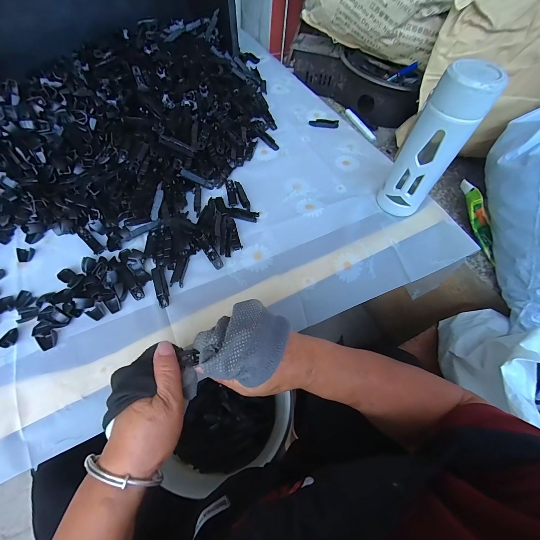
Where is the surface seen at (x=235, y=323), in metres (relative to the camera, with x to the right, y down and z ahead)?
(-0.033, 0.052, 0.253)

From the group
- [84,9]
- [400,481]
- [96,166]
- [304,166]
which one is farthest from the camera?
[84,9]

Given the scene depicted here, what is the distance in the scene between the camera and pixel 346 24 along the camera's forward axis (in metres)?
0.611

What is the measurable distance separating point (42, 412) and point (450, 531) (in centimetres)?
39.7

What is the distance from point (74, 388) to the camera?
31.0 cm

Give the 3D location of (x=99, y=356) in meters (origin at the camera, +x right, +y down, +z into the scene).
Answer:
(-0.216, 0.109, 0.333)

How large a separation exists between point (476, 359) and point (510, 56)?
63.4 cm

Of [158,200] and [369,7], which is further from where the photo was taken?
[369,7]

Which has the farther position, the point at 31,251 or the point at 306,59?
the point at 306,59

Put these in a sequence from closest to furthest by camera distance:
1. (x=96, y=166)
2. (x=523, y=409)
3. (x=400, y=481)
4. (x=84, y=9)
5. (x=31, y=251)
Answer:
(x=400, y=481) < (x=523, y=409) < (x=31, y=251) < (x=96, y=166) < (x=84, y=9)

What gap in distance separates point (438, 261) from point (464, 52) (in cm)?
47.1

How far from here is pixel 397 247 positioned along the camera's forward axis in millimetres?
432

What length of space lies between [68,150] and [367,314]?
898 millimetres

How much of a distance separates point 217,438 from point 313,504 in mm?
425

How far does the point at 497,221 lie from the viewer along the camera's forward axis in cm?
50.1

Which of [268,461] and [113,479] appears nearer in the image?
[113,479]

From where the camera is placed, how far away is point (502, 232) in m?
0.494

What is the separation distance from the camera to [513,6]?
50.9cm

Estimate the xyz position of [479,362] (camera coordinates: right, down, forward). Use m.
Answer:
(0.329, 0.146, 0.413)

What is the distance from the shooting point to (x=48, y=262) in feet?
1.293

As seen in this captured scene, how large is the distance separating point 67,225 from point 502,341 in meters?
0.699

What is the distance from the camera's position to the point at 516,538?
156mm

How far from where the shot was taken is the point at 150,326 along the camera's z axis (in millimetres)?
354
